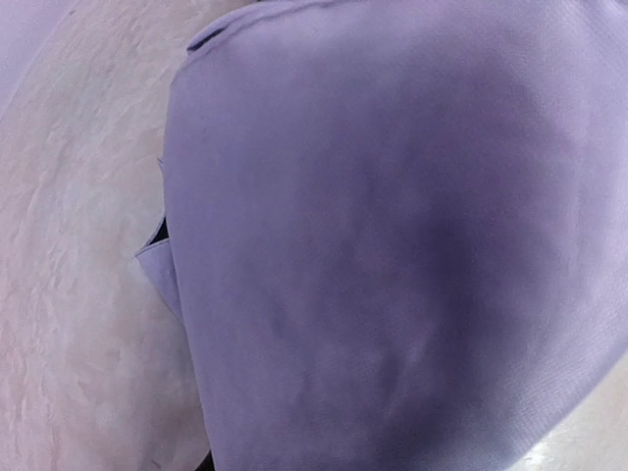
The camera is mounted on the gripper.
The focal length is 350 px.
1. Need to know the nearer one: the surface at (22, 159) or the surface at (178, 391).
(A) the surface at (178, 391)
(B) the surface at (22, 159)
(A)
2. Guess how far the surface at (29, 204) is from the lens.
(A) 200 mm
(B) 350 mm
(A)
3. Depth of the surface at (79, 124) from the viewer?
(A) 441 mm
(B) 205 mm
(B)
